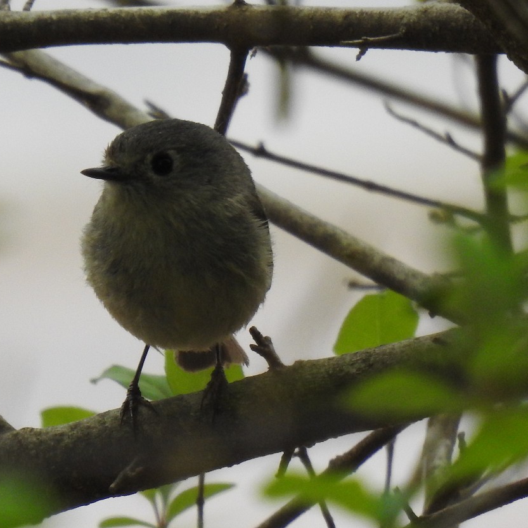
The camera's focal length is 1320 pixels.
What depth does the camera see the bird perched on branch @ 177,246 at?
33.1 centimeters from the camera.

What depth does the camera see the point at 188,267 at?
32.9 centimeters from the camera.

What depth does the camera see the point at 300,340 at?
20.2 centimeters from the camera.

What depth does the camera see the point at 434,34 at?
28.0 centimeters from the camera.

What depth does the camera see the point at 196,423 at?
28.2 centimeters from the camera.

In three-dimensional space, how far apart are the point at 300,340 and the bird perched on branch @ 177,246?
approx 13.1 centimeters

